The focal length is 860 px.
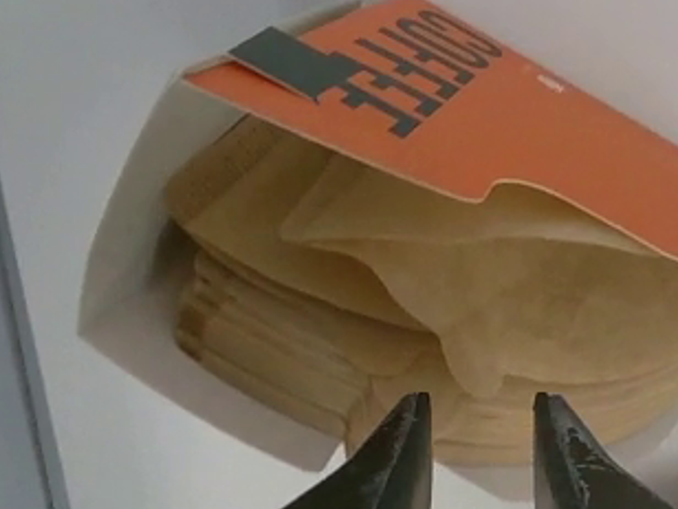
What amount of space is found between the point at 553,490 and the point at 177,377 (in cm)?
8.2

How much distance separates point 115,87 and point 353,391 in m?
0.155

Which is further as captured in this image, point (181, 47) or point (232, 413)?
point (181, 47)

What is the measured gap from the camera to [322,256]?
0.544 ft

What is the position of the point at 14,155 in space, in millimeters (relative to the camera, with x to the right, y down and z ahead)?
(-103, -31, 302)

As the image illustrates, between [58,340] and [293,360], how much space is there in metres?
0.169

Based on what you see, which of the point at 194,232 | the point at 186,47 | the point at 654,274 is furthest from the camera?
the point at 186,47

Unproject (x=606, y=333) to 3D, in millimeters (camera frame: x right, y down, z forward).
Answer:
(61, 18, 191)

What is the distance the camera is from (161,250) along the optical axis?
17.3 centimetres

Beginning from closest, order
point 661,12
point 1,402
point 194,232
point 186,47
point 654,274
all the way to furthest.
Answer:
point 194,232 < point 654,274 < point 661,12 < point 186,47 < point 1,402

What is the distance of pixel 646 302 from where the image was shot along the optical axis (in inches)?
7.81

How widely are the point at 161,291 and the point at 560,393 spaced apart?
0.281 feet

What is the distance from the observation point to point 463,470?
0.181 meters

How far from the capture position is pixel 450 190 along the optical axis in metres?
0.140

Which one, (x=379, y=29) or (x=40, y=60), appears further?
(x=40, y=60)

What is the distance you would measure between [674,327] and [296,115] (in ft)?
0.375

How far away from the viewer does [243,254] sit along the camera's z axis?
16.5 centimetres

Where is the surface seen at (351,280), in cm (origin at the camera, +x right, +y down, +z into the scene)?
(0.3, 0.5, 16.6)

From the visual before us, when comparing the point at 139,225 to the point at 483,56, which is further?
the point at 483,56

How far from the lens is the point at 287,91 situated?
0.152 meters

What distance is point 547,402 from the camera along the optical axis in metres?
0.135

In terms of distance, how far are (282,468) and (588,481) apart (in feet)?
0.701

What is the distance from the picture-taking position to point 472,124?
6.68 inches
